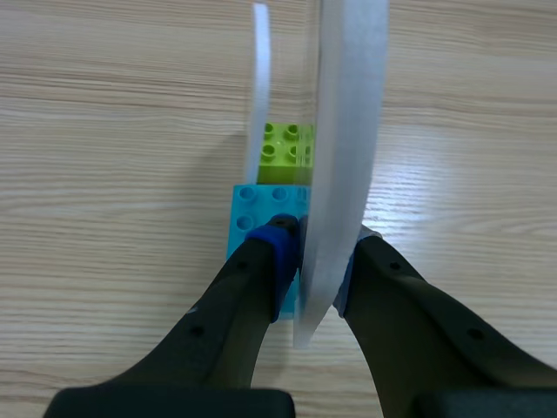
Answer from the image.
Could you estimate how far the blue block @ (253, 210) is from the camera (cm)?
20.9
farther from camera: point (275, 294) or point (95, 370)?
point (95, 370)
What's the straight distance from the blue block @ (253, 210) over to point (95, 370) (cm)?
11.6
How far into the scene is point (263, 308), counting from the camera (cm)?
12.5
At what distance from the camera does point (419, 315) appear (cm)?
9.2
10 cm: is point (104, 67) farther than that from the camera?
yes
